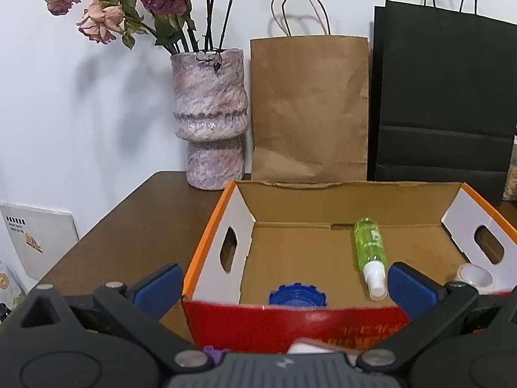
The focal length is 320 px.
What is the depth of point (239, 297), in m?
0.318
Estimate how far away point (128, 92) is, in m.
0.628
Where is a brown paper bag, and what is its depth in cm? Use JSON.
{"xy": [310, 110], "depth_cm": 53.5}
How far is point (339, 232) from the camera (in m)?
0.438
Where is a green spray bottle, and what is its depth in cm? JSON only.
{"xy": [369, 247], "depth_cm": 35.0}
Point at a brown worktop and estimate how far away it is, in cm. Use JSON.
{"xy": [125, 226], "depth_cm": 44.6}
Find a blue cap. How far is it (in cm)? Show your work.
Location: (297, 295)
Edges: (269, 294), (326, 295)
Size in the image = √((326 - 269)² + (295 - 294)²) = 57 px
Physical size ≈ 5.7 cm
Depth = focal length · physical size / size in the image = 320 · 5.7 / 57 = 32.0 cm
